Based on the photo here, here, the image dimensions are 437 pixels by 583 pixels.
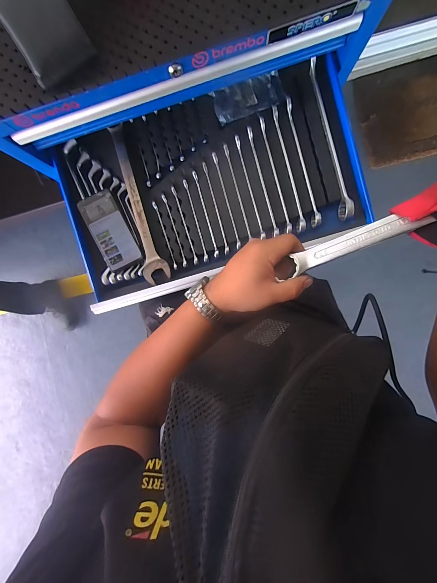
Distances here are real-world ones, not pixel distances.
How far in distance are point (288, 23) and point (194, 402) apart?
1.659ft

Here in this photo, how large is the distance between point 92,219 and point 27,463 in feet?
6.431

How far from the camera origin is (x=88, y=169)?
1.722ft

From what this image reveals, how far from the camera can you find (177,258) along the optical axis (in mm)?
535

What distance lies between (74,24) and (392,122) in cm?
147.6

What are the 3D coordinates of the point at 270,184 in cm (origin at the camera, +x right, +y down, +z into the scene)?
(10.7, -21.8, 51.1)

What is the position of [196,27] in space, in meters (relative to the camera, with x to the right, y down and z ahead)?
(-0.030, -0.366, 0.351)

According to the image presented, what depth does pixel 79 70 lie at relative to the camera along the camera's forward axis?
0.349 m

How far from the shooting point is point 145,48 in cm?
35.6

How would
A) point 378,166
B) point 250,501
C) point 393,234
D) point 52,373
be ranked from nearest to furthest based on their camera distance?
point 250,501 → point 393,234 → point 378,166 → point 52,373

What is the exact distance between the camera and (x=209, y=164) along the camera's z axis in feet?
1.676

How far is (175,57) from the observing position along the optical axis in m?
0.364

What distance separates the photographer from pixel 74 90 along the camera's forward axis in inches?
14.51

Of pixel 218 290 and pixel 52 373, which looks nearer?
pixel 218 290

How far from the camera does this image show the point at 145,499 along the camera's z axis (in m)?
0.186

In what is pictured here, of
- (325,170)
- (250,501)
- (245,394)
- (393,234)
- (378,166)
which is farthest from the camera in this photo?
(378,166)

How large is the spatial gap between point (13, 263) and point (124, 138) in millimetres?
1179

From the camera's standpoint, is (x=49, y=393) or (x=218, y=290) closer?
(x=218, y=290)

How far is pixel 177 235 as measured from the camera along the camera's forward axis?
53.1 cm

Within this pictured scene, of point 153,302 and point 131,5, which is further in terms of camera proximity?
point 153,302

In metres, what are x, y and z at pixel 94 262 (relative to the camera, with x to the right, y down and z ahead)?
(-0.263, -0.061, 0.533)

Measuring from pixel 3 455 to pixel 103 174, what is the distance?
6.460 ft

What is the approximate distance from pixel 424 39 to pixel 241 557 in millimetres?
1838
